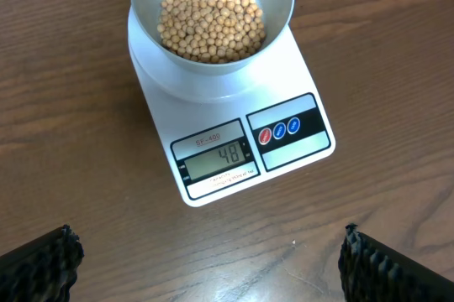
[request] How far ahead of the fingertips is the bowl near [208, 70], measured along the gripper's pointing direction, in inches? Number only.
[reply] 5.4
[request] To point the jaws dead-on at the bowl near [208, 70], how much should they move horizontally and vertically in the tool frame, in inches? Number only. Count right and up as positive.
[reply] (-0.1, 1.5)
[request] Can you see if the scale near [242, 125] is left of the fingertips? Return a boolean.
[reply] false
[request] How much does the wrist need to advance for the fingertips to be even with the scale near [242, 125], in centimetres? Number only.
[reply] 16.7
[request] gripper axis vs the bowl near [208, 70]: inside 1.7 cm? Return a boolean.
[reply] false
